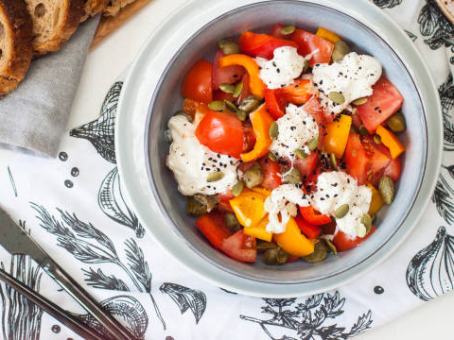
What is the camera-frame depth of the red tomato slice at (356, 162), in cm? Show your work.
Edge pixels: (358, 134), (358, 183)
True size across the line of sight ≈ 3.9 cm
Size in the image = 183 - 134 = 49 px
Focal length ≈ 1180 px
Distance = focal length * true size / size in the image = 1180 * 3.9 / 49 = 93.9 cm
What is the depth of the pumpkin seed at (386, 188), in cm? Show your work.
Edge pixels: (386, 175), (386, 204)
True size across the line of sight ≈ 2.3 cm
Size in the image = 204 - 175 = 29 px
Distance = focal length * true size / size in the image = 1180 * 2.3 / 29 = 93.6 cm
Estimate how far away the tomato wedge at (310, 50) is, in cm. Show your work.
Edge pixels: (291, 37), (331, 56)
True size across the line of sight ≈ 3.6 cm
Size in the image = sqrt((331 - 291)^2 + (56 - 37)^2) = 44 px
Distance = focal length * true size / size in the image = 1180 * 3.6 / 44 = 96.5 cm
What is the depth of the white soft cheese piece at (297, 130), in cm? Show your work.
Edge pixels: (291, 103), (291, 163)
True size across the line of sight ≈ 4.7 cm
Size in the image = 163 - 103 = 60 px
Distance = focal length * true size / size in the image = 1180 * 4.7 / 60 = 92.4 cm
